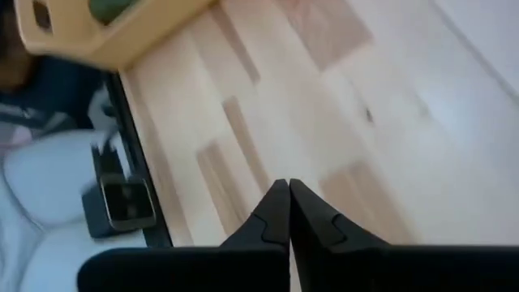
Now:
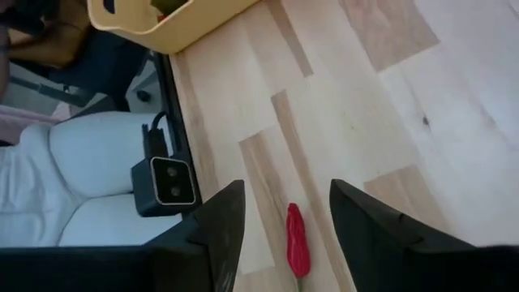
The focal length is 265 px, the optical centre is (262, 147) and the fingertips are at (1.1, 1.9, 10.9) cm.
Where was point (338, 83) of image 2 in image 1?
[285, 86]
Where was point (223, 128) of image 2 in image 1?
[178, 140]
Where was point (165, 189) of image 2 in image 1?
[120, 212]
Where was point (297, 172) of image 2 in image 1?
[254, 177]
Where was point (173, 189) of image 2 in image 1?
[129, 209]
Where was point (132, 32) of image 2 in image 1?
[71, 50]
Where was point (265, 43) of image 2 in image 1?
[212, 51]
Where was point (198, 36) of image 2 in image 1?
[144, 48]
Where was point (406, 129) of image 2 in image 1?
[352, 124]
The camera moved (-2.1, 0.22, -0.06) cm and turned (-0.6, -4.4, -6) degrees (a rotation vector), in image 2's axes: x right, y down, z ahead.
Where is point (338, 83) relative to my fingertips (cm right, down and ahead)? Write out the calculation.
Same point in image 1: (285, 86)
Lens distortion: small
With the camera's turn undone = (285, 86) rotated by (0.6, 4.4, 6) degrees = (312, 86)
Shift in x = 312 - 338 = -26 px
Pixels from centre = 312 - 262 = 50 px
Depth = (focal length * move right - pixels from centre * move ahead) / shift = (265 * (-2.1) - 50 * (-0.06)) / (-26) = (-556.5 - (-3)) / (-26) = -553.5 / (-26) = 21.3 cm
Right of the camera = (x - centre x) * depth / focal length = (338 - 262) * 21.3 / 265 = 6.1 cm
Down from the camera = (y - centre y) * depth / focal length = (83 - 147) * 21.3 / 265 = -5.1 cm
From the fingertips = (right, down, depth) - fingertips = (6.1, -5.1, 21.3) - (1.1, 1.9, 10.9) = (5.0, -7.0, 10.4) cm
Would the fingertips close on that exact spot? no
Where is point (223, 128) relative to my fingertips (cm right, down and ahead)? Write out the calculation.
Same point in image 1: (178, 140)
Lens distortion: small
With the camera's turn undone = (178, 140) rotated by (0.6, 4.4, 6) degrees = (201, 130)
Shift in x = 201 - 223 = -22 px
Pixels from centre = 201 - 262 = -61 px
Depth = (focal length * move right - pixels from centre * move ahead) / shift = (265 * (-2.1) - (-61) * (-0.06)) / (-22) = (-556.5 - 3.66) / (-22) = -560.16 / (-22) = 25.5 cm
Right of the camera = (x - centre x) * depth / focal length = (223 - 262) * 25.5 / 265 = -3.8 cm
Down from the camera = (y - centre y) * depth / focal length = (128 - 147) * 25.5 / 265 = -1.8 cm
From the fingertips = (right, down, depth) - fingertips = (-3.8, -1.8, 25.5) - (1.1, 1.9, 10.9) = (-4.9, -3.7, 14.6) cm
Would the fingertips close on that exact spot? no
